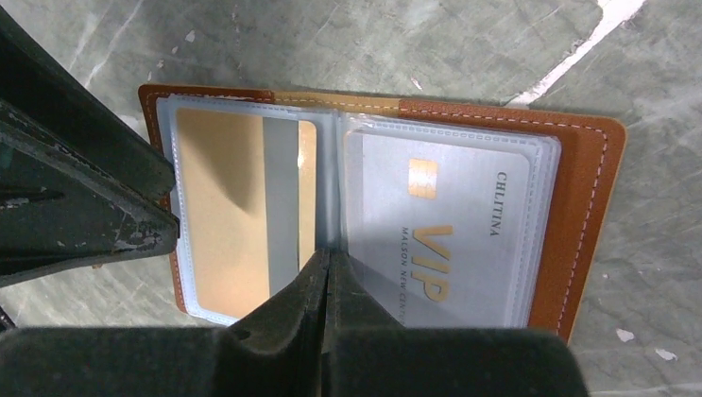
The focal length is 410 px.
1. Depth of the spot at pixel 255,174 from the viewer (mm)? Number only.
143
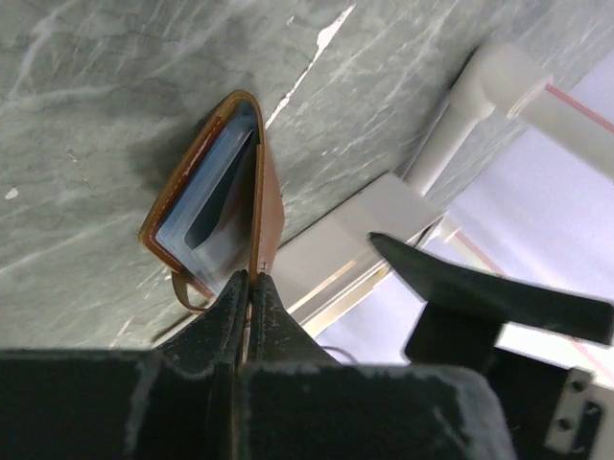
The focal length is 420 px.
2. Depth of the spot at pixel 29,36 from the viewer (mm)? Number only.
98
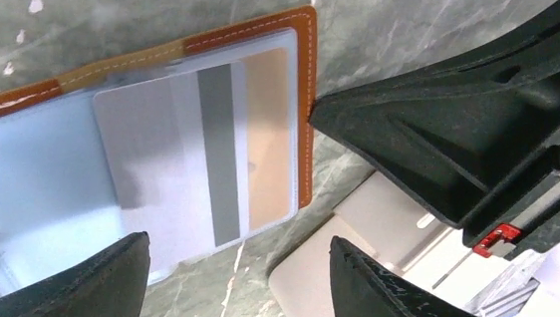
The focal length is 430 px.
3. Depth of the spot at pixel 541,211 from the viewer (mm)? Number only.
157
